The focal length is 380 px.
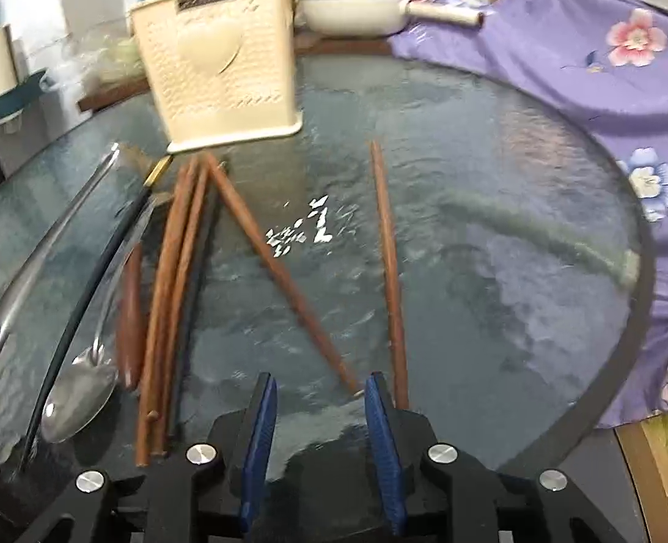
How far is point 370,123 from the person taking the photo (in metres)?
0.356

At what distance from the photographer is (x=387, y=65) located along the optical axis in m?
0.562

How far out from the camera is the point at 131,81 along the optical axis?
748 mm

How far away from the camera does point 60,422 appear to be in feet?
0.384

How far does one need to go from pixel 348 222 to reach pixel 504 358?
0.410 ft

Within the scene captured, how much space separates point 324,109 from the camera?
39.9 cm

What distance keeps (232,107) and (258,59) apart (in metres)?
0.053

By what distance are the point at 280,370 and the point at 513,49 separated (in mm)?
838

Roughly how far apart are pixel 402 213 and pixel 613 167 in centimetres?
25.0

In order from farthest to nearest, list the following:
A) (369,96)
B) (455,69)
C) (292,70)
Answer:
(455,69) → (369,96) → (292,70)

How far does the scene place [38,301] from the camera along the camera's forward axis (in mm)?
199

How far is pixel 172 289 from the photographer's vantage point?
190 millimetres

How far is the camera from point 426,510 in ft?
0.199

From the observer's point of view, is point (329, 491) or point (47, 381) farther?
point (47, 381)

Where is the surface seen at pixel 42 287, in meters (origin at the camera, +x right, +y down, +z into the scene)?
(-0.208, 0.009, 0.209)

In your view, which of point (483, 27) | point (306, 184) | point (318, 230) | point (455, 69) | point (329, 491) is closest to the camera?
point (329, 491)

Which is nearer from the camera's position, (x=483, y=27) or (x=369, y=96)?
(x=369, y=96)

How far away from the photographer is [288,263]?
0.208 meters

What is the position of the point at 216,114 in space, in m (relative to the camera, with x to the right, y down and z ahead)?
(-0.110, -0.150, 0.322)

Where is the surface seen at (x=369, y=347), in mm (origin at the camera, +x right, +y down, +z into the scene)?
(16, 33, 164)

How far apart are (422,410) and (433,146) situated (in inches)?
9.65

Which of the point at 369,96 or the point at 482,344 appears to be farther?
the point at 369,96

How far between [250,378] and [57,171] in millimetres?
422
